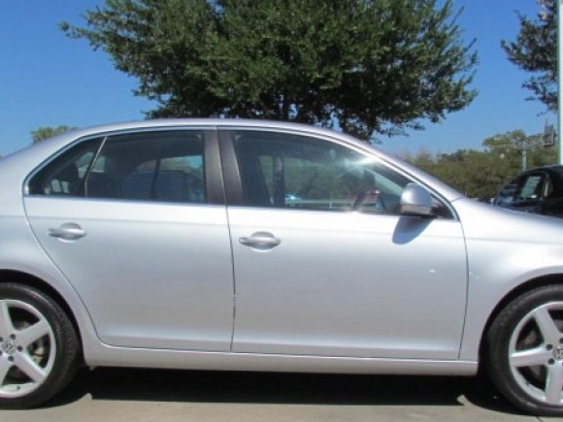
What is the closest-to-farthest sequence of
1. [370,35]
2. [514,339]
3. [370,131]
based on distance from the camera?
1. [514,339]
2. [370,35]
3. [370,131]

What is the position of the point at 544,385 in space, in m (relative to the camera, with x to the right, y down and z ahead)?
(1.51, 1.01, 4.12)

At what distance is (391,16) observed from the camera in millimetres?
14753

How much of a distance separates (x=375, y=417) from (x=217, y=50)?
450 inches

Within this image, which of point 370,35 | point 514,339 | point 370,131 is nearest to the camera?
point 514,339

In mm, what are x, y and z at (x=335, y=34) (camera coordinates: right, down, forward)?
(1041, -3415, 14056)

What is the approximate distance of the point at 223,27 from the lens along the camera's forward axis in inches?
627

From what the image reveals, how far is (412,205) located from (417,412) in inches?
49.8

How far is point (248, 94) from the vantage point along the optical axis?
1469 centimetres

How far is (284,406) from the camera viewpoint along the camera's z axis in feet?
14.1

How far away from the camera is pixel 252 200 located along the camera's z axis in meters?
4.15

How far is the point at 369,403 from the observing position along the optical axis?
4402mm

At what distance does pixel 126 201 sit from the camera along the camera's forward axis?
13.7 ft

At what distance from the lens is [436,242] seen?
13.2ft

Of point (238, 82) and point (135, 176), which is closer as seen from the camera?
point (135, 176)

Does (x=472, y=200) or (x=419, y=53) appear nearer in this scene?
(x=472, y=200)

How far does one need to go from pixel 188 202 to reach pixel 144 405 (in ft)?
4.19

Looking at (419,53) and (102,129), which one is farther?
(419,53)

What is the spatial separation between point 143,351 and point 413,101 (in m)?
13.3

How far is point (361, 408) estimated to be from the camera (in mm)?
4284

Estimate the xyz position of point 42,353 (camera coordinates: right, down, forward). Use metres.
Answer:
(-1.41, 0.84, 4.18)

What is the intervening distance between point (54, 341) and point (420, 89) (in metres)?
13.5

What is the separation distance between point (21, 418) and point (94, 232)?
3.76ft
